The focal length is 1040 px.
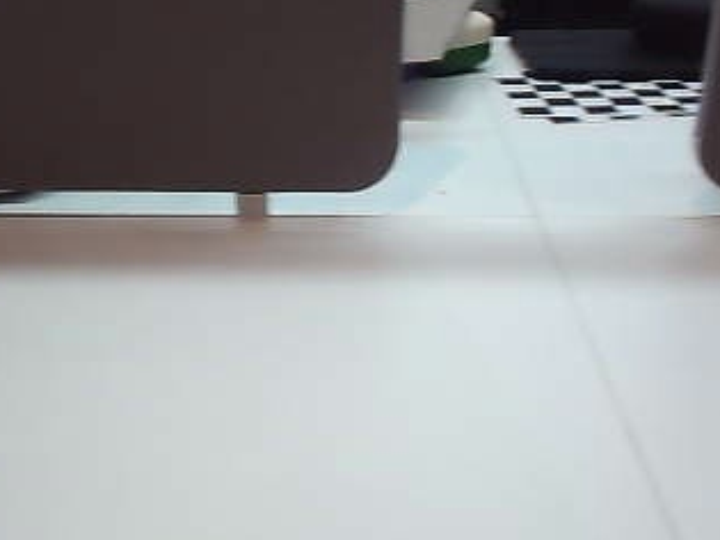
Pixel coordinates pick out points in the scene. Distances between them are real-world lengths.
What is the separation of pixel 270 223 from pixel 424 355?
0.765 feet

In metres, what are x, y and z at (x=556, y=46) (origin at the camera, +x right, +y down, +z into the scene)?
(0.242, -0.272, 1.320)

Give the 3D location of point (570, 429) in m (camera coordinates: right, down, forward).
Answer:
(0.096, 0.073, 0.472)

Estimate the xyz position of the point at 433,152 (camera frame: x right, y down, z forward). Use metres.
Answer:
(0.063, -0.100, 0.907)

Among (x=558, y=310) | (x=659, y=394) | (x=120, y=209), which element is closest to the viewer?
(x=659, y=394)

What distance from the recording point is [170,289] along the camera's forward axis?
622 millimetres

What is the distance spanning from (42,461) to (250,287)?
208 millimetres

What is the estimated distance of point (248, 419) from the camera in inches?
18.80

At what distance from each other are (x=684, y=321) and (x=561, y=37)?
2.804 ft

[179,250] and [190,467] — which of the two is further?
[179,250]

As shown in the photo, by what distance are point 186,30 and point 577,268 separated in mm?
289

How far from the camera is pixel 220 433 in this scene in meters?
0.47

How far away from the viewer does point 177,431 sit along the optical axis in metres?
0.47

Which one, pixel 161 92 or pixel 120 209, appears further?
pixel 120 209

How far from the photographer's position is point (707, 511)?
41.2 centimetres

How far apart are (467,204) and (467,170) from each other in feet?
0.29

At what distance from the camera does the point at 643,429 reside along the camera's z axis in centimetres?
47.3

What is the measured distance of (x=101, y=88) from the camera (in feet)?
2.28

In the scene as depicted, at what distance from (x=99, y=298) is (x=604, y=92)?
0.68 metres

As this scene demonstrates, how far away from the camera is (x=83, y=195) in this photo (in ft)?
2.57

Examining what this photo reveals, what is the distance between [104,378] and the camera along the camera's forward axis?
51.6 cm

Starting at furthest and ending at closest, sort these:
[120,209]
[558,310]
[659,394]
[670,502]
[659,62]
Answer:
[659,62] > [120,209] > [558,310] > [659,394] > [670,502]

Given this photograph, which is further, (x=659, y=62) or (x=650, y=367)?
(x=659, y=62)
